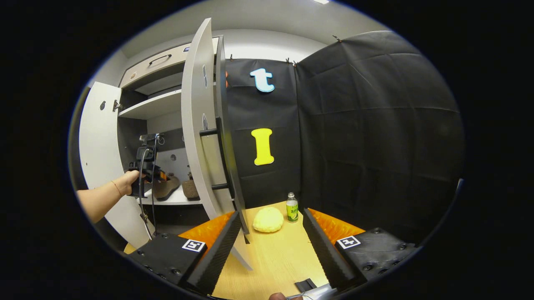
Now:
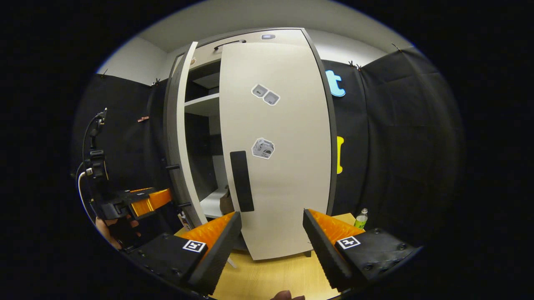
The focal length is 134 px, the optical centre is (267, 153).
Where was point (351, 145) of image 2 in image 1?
[281, 135]
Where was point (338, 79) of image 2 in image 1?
[268, 76]
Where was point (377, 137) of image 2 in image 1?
[308, 126]
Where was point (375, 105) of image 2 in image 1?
[305, 97]
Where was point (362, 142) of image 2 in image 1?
[293, 132]
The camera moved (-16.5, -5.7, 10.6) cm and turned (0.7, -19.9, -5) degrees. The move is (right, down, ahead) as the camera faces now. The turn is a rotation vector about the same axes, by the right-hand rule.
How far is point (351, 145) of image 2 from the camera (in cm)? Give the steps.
Same point in image 1: (281, 135)
Lens distortion: too large to triangulate
Depth ≈ 92.1 cm
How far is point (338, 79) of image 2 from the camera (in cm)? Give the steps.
Same point in image 1: (268, 76)
Lens distortion: too large to triangulate
Depth ≈ 84.6 cm
